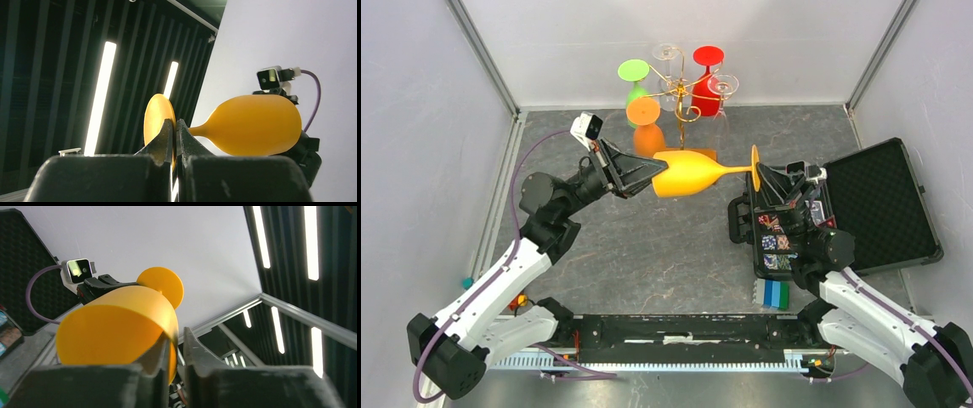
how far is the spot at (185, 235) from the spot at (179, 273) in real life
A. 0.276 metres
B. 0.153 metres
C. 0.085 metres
B.
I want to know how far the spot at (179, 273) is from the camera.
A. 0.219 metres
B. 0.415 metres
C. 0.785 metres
C.
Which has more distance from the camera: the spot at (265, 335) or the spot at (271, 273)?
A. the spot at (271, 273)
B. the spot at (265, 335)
B.
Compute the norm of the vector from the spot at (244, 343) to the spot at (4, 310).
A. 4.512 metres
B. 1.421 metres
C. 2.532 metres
A.
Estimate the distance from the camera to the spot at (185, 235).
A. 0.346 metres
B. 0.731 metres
B.
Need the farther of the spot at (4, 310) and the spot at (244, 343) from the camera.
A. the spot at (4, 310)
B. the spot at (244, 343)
B.
